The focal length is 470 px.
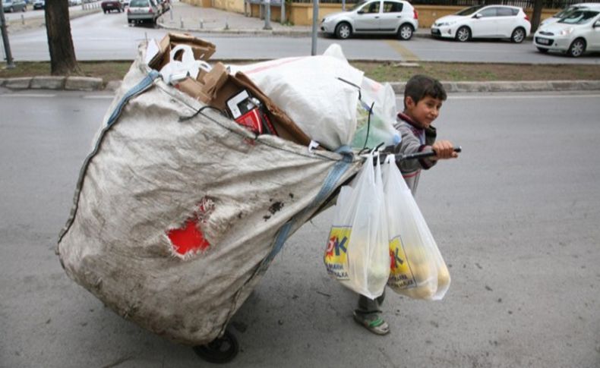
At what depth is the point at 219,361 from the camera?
2.30m

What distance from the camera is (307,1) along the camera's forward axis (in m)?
21.4

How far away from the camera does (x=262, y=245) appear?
199cm

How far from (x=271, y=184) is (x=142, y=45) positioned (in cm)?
110

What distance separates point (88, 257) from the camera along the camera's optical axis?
2029 mm

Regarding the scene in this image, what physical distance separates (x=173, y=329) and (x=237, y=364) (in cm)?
44

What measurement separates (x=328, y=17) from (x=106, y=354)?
16214 millimetres

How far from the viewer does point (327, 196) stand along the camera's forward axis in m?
2.03

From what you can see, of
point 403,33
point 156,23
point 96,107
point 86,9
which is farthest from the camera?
point 86,9

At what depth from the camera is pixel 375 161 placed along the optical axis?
2.09 m

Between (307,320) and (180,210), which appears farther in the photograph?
(307,320)

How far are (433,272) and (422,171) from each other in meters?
2.79

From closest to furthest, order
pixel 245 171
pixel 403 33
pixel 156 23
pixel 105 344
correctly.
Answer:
pixel 245 171 < pixel 105 344 < pixel 403 33 < pixel 156 23

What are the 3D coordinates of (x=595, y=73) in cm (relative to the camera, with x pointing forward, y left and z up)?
(1035, -644, 240)

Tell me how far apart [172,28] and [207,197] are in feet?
69.7

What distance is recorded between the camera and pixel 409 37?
17.5 metres

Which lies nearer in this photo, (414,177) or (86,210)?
(86,210)

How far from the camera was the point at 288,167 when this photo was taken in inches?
76.0

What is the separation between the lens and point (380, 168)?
2072 mm

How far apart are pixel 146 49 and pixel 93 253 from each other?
3.25 ft

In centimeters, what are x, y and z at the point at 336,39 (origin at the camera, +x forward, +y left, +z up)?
(1691, -131, 517)

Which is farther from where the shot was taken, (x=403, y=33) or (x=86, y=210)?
(x=403, y=33)

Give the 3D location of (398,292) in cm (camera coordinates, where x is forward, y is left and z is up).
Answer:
(225, -47, -52)
